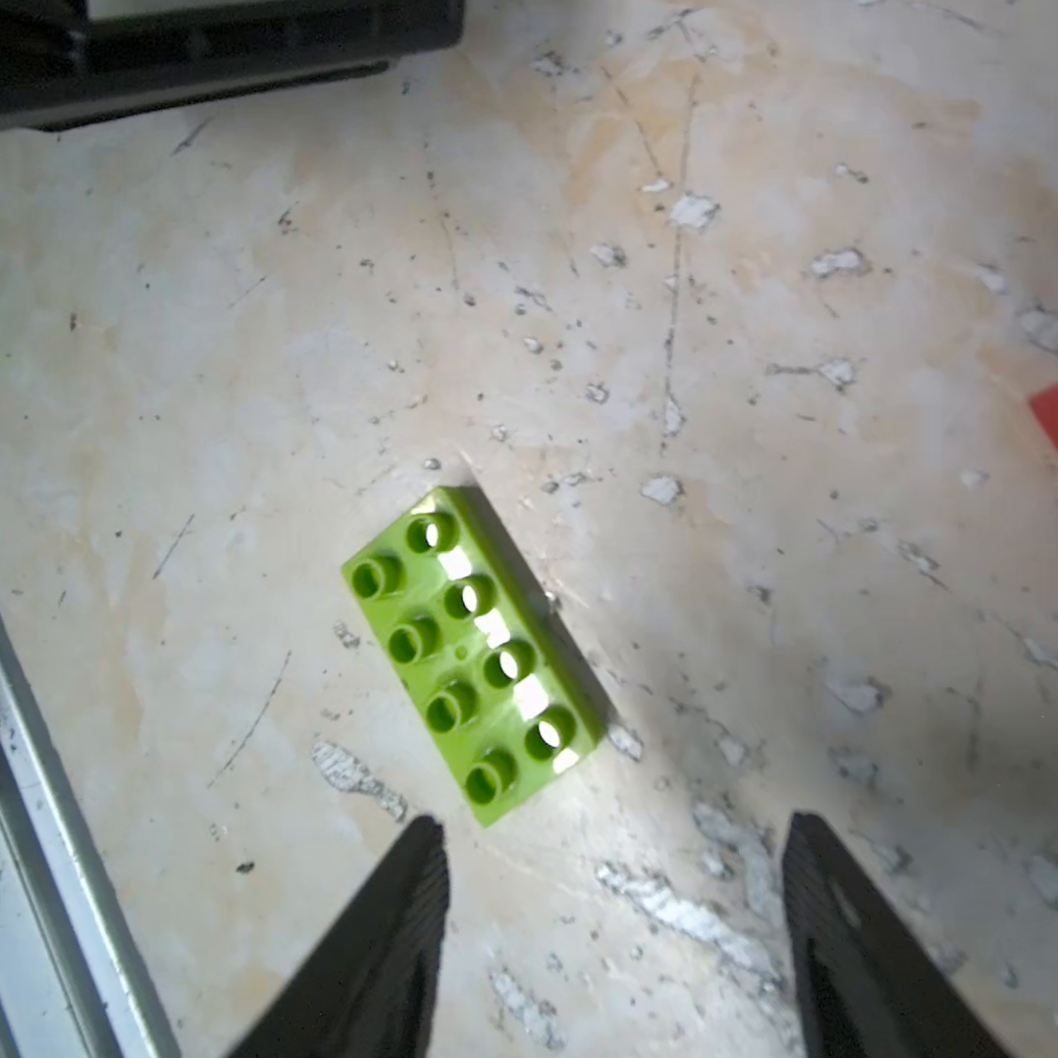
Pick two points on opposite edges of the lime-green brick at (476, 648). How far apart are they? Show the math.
Physical span: about 6.1 cm
Endpoints: (400, 516), (552, 779)
Apparent span = sqrt((552 - 400)^2 + (779 - 516)^2) = 304 px
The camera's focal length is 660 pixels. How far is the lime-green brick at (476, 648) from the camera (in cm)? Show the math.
Depth = focal length * physical span / apparent span = 660 * 6.1 / 304 = 13.2 cm
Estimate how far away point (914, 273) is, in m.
0.14
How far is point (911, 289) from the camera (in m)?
0.14
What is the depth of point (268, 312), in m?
0.17
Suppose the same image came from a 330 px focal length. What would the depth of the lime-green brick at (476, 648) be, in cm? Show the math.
Depth = focal length * physical span / apparent span = 330 * 6.1 / 304 = 6.6 cm
